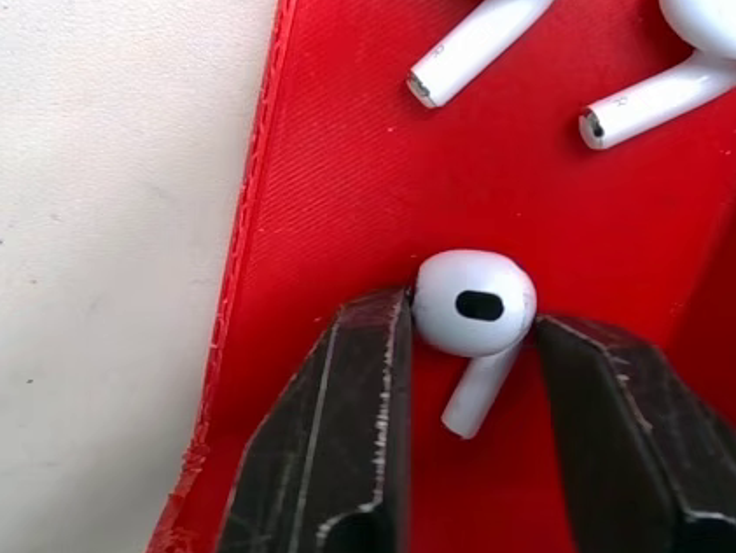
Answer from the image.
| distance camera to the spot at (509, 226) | 0.101 m. |
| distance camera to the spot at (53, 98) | 0.099 m. |
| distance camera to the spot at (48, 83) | 0.098 m. |
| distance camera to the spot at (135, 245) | 0.106 m. |
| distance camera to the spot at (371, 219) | 0.101 m. |
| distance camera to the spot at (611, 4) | 0.090 m. |
